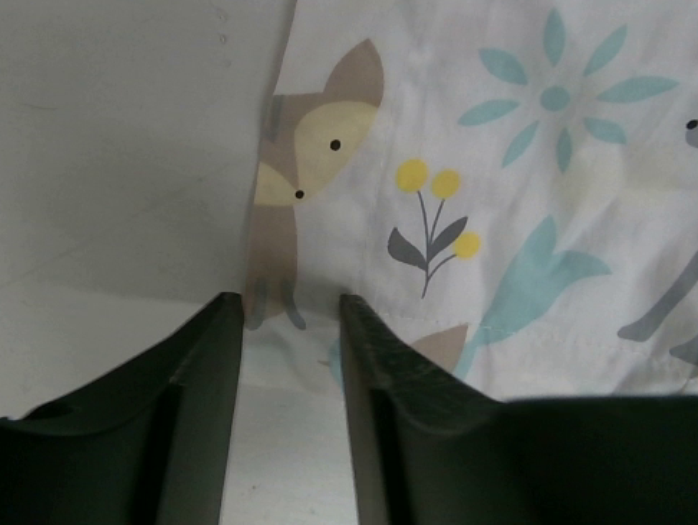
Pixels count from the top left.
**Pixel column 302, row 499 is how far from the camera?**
About 0.180 meters.

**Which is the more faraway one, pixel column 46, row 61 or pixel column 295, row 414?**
Pixel column 295, row 414.

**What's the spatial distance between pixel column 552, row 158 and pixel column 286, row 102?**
About 0.065 meters.

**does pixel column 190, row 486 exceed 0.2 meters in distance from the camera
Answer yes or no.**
No.

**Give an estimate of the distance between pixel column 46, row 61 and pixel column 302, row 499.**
About 0.145 meters.

